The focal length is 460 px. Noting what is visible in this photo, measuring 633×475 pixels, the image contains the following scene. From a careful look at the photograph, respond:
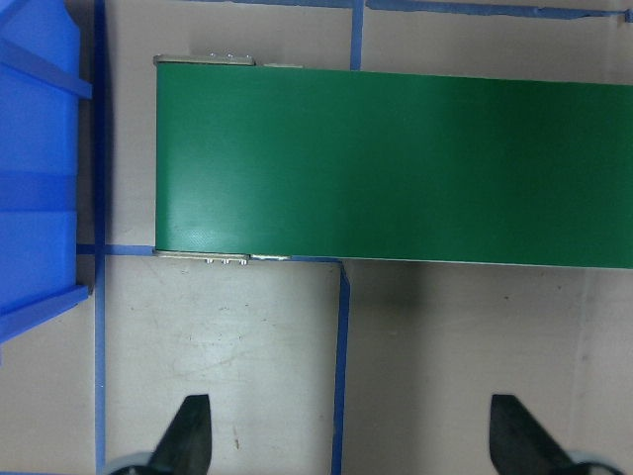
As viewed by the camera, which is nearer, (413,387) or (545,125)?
(545,125)

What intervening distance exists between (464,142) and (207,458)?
31.2cm

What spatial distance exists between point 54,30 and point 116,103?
0.077 meters

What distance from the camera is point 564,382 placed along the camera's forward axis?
465mm

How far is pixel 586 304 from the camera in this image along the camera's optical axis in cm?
45.8

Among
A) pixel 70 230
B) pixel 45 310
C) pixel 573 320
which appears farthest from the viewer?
pixel 573 320

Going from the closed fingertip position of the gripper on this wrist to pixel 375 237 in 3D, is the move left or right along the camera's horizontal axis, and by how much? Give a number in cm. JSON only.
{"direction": "right", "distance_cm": 3.4}

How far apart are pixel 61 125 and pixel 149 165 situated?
0.261 feet

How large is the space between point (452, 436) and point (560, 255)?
0.713ft

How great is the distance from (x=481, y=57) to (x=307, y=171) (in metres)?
0.209

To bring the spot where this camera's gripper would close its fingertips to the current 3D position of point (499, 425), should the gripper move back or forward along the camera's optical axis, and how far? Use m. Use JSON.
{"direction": "back", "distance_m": 0.023}

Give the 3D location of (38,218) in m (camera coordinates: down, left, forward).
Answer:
(-0.017, 0.229, 0.373)

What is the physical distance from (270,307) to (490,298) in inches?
8.58

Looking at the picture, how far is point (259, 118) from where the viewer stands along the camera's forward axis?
36.8 cm

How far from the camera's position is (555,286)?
45.6 cm

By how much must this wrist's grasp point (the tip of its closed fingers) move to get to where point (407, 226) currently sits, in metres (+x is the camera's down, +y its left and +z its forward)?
(-0.068, -0.061, 0.217)

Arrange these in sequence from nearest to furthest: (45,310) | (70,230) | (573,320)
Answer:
(45,310), (70,230), (573,320)

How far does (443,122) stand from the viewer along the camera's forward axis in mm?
370

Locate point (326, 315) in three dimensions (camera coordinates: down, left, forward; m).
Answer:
(0.075, -0.008, 0.455)

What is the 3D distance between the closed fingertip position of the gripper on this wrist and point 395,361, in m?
0.313

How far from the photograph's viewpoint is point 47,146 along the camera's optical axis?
0.381 m

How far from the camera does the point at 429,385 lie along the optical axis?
0.463 meters

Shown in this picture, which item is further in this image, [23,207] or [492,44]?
[492,44]

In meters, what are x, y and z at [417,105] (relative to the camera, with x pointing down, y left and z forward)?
(-0.108, -0.079, 0.369)

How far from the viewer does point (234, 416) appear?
463mm

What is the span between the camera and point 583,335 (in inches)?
18.13
